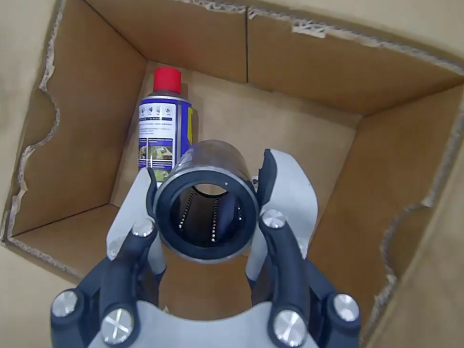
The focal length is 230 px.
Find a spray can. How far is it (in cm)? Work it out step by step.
Position in the image: (159, 129)
Endpoints: (138, 124), (192, 124)
Apparent span = 192 - 138 = 54 px
Actual span ≈ 5.8 cm
Depth = focal length × actual span / apparent span = 230 × 5.8 / 54 = 24.7 cm
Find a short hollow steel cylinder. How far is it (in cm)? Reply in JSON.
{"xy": [208, 214], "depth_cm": 12.9}
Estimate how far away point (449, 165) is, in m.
0.129
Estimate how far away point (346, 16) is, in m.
0.129
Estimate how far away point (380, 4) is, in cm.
12.3
